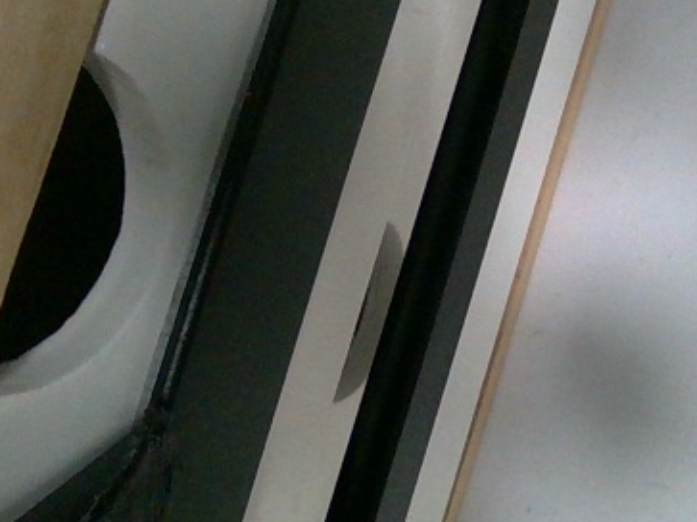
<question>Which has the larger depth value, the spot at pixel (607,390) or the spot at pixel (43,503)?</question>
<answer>I'd go with the spot at pixel (607,390).</answer>
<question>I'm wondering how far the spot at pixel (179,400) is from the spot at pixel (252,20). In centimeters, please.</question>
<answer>The distance is about 4.9 cm.</answer>
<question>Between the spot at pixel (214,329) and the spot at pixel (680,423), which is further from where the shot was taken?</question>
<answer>The spot at pixel (680,423), it's more distant.</answer>
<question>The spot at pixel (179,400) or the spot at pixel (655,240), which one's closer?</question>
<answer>The spot at pixel (179,400), it seems.</answer>
